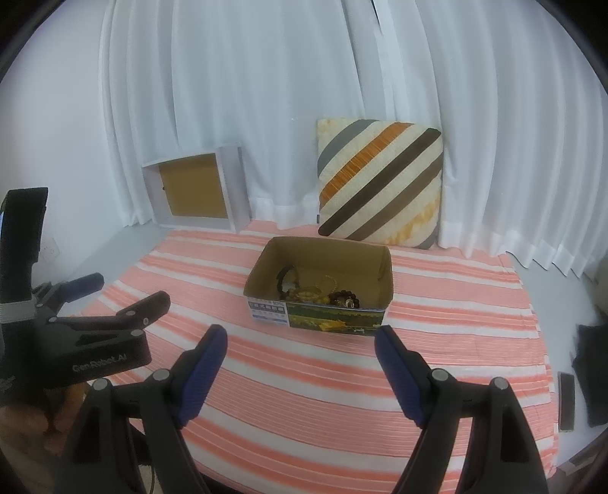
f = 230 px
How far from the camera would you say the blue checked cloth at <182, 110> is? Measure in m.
Not in view
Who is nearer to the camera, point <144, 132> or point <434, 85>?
Point <434, 85>
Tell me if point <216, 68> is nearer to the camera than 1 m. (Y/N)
Y
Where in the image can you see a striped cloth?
<304, 380>
